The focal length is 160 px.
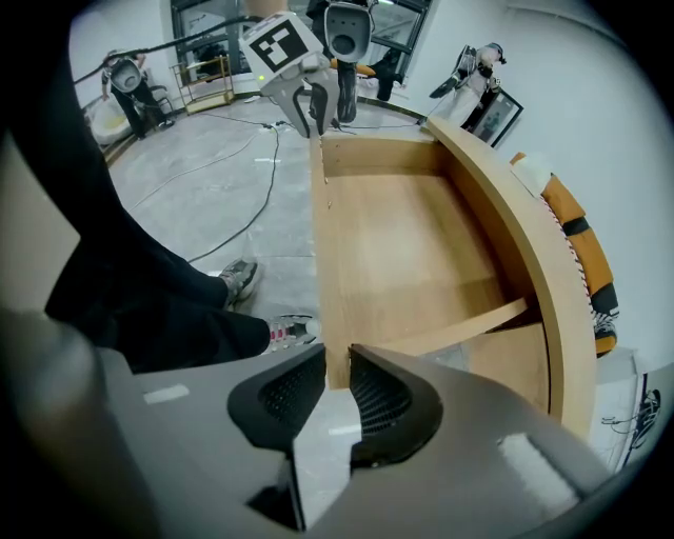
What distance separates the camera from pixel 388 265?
201 mm

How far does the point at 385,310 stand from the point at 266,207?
2.103 feet

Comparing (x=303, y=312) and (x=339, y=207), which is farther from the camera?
(x=303, y=312)

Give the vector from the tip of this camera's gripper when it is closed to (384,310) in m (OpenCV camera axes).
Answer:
(0.059, -0.004, 0.070)

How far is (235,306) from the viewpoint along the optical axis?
1.414 feet

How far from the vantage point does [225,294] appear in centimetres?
37.6

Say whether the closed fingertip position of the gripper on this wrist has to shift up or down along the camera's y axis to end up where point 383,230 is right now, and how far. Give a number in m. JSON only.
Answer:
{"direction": "up", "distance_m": 0.107}

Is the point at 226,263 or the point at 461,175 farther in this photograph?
the point at 226,263

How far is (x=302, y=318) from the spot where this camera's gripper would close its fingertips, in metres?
0.342

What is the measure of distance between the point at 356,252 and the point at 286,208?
0.531 m

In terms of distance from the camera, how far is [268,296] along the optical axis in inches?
18.76

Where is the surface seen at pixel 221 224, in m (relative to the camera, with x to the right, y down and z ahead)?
(-0.482, -0.174, 0.553)

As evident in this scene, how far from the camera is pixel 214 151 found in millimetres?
772

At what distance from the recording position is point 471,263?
201mm

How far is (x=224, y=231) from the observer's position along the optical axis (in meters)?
0.545

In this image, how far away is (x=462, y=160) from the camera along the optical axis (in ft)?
0.560

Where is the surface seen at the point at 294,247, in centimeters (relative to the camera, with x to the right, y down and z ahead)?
(-16.3, -7.0, 55.9)

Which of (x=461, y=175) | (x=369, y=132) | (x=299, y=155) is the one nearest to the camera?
(x=461, y=175)

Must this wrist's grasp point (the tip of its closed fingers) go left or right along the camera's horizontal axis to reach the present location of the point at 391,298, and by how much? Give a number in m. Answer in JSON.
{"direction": "right", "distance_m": 0.068}

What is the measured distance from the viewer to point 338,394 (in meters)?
0.389

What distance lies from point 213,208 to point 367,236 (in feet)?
2.408

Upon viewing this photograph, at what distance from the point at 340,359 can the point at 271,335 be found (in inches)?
12.69

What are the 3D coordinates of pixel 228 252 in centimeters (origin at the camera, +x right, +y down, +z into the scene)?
(-40.8, -5.6, 51.3)

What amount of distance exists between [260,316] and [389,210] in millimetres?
453

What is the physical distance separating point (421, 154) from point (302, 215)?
1.576 ft

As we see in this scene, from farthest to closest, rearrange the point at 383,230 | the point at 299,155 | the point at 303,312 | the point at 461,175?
the point at 299,155 → the point at 303,312 → the point at 461,175 → the point at 383,230

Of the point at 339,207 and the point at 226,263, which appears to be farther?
the point at 226,263
